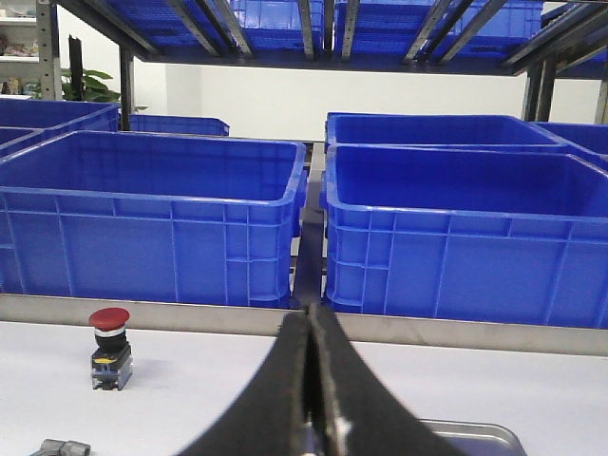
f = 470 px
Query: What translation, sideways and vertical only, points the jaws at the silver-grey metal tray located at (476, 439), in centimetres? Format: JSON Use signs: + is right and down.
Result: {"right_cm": 15.2, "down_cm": 26.3}
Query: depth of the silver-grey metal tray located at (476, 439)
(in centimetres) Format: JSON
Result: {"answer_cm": 42.2}
